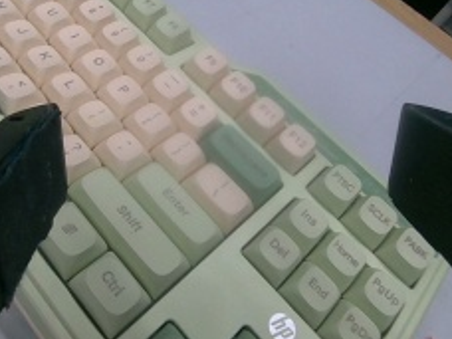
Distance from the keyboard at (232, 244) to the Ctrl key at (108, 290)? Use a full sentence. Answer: A straight line from the Ctrl key at (108, 290) to the keyboard at (232, 244) would be 5 centimeters long.
